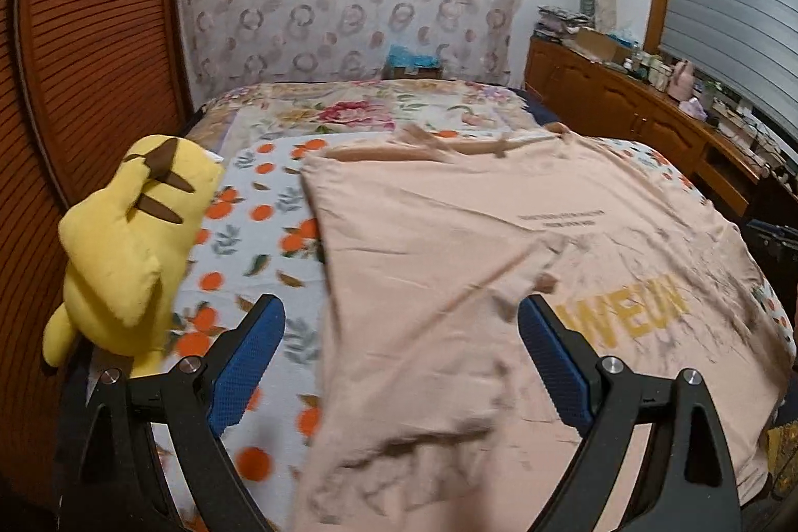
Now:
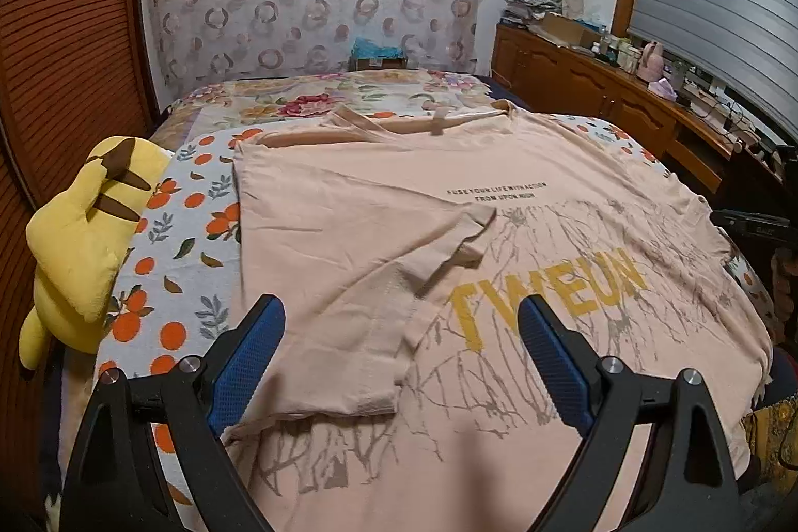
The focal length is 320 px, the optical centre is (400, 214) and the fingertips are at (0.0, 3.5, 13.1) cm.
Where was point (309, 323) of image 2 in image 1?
[409, 348]
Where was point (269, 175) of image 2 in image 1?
[349, 193]
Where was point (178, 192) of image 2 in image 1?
[241, 203]
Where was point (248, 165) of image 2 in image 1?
[324, 180]
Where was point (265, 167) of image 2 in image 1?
[341, 183]
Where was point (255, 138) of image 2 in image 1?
[323, 150]
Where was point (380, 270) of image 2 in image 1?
[473, 296]
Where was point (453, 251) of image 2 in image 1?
[534, 277]
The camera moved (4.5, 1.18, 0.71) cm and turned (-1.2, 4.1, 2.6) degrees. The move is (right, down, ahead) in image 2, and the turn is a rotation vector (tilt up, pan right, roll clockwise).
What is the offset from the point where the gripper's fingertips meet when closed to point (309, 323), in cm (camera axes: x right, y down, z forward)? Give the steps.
In image 1: (409, 348)
Lens distortion: too large to triangulate
Estimated depth ≈ 16.0 cm
Right of the camera ≈ -4.9 cm
Down from the camera ≈ 5.9 cm
Offset = (right, down, depth) - fingertips = (-4.9, 5.9, 16.0) - (0.0, 3.5, 13.1) = (-4.9, 2.4, 2.9) cm
Between the fingers? no
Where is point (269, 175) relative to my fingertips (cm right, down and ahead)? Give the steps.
In image 1: (349, 193)
Lens distortion: too large to triangulate
Estimated depth ≈ 24.9 cm
Right of the camera ≈ -10.8 cm
Down from the camera ≈ -3.2 cm
Offset = (right, down, depth) - fingertips = (-10.8, -3.2, 24.9) - (0.0, 3.5, 13.1) = (-10.8, -6.7, 11.8) cm
Between the fingers? no
